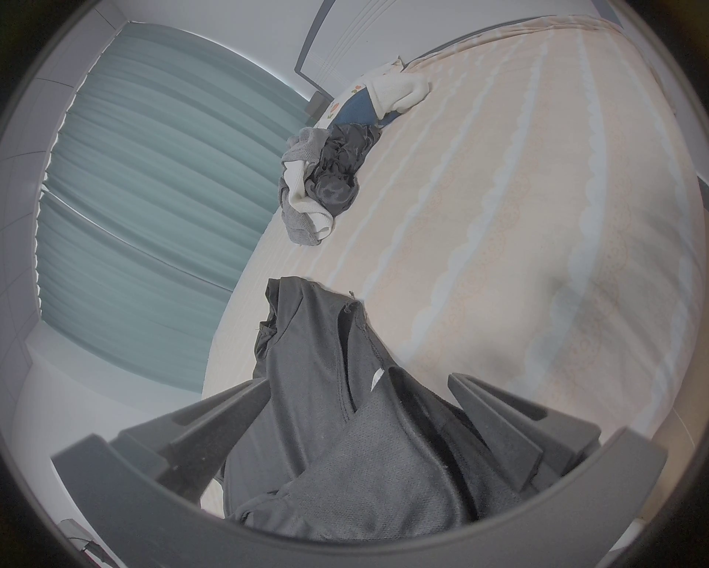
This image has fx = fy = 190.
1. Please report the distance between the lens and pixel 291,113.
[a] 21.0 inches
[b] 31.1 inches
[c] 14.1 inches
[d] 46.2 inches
[d] 46.2 inches
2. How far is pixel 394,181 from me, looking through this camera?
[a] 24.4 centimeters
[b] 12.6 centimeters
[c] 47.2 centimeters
[a] 24.4 centimeters
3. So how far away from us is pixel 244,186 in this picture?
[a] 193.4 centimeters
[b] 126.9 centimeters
[b] 126.9 centimeters
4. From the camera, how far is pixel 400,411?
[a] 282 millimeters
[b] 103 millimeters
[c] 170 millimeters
[b] 103 millimeters
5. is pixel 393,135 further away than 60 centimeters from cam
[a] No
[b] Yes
[a] No
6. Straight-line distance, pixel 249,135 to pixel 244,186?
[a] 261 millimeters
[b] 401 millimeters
[b] 401 millimeters
